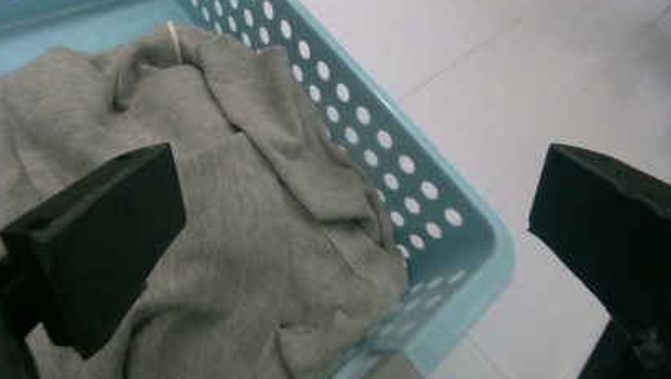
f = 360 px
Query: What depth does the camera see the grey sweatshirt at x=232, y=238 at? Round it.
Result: Approximately 5 in
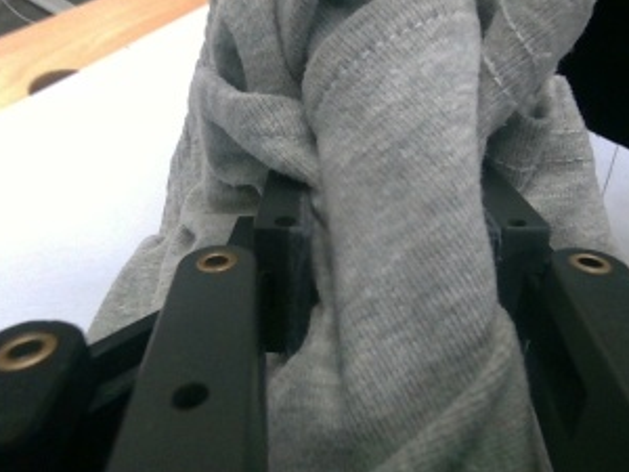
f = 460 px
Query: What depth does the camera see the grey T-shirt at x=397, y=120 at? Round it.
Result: Approximately 3 in
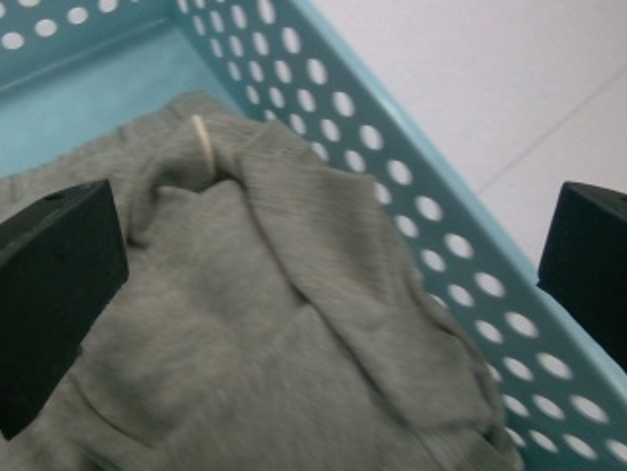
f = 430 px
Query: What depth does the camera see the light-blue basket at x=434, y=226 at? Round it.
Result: Approximately 5 in
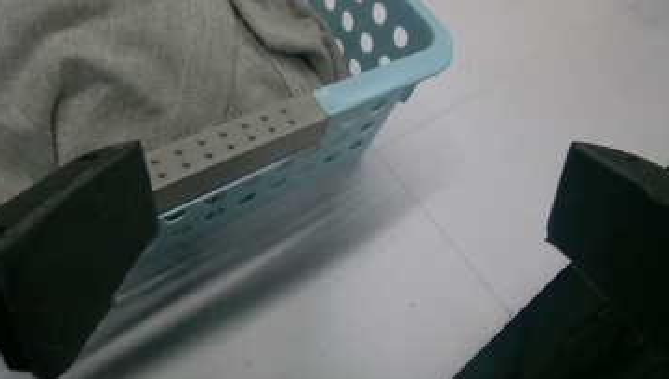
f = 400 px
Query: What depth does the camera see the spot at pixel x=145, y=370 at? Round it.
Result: Approximately 6 in
